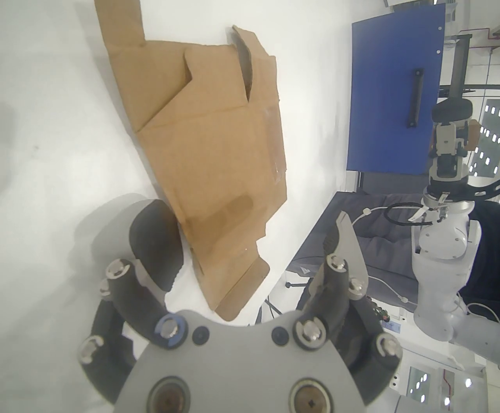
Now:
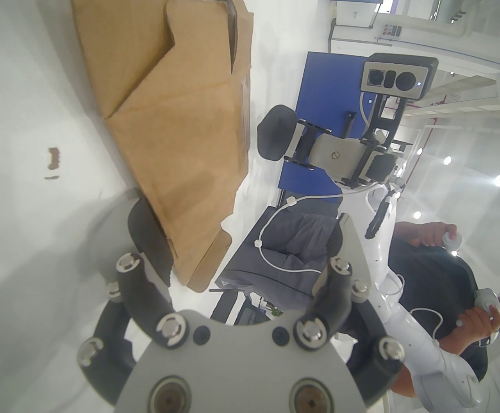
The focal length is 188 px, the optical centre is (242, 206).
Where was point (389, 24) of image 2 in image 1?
out of view
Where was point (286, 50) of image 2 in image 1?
[326, 36]
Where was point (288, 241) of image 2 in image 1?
[370, 226]
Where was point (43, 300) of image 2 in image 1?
[184, 249]
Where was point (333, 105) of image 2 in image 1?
[395, 68]
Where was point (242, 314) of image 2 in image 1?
hidden
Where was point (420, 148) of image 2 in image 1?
out of view
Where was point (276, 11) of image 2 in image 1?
[305, 10]
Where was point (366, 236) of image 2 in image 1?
[451, 202]
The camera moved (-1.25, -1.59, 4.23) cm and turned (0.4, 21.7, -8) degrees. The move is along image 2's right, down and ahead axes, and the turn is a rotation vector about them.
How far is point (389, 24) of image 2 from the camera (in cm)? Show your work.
Match in image 1: out of view, so can't triangulate
Estimated depth ≈ 362.5 cm
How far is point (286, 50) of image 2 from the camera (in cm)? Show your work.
Match in image 1: (326, 36)
Lens distortion: too large to triangulate
Estimated depth ≈ 28.2 cm
